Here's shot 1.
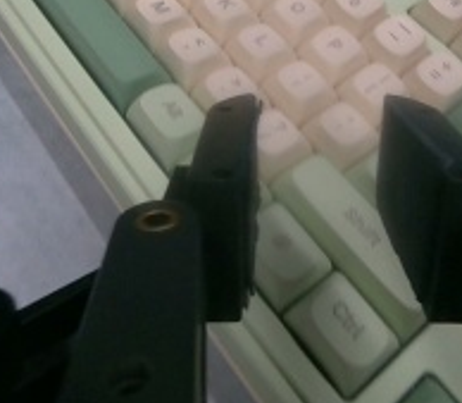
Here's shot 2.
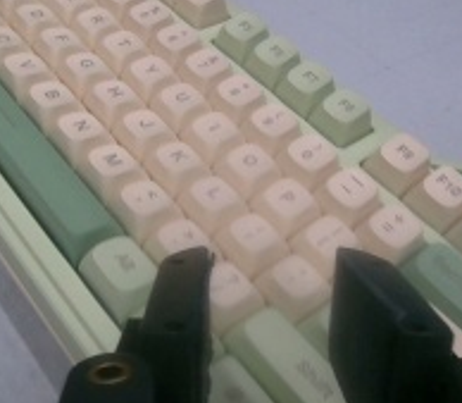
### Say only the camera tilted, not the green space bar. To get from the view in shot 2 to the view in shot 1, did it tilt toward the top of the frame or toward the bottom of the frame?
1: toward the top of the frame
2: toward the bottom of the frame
2: toward the bottom of the frame

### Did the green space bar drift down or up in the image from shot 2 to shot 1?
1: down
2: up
2: up

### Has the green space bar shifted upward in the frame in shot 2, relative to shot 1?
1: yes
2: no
2: no

